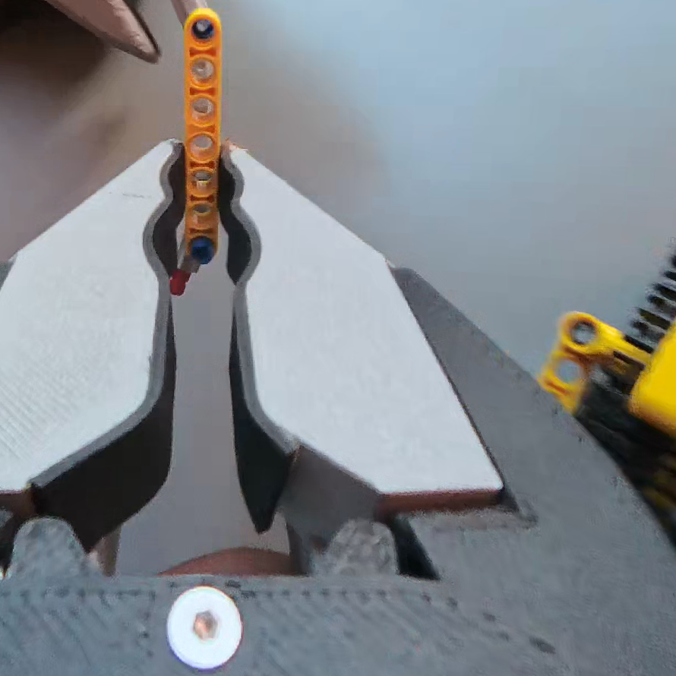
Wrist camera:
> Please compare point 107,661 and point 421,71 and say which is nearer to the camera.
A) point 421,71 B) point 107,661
B
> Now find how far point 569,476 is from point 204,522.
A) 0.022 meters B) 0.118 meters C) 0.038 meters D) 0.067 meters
B
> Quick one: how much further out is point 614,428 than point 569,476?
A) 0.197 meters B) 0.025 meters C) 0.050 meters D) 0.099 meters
C
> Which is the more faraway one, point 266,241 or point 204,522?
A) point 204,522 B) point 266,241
A
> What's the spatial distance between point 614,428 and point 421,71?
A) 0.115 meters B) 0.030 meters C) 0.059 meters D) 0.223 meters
A
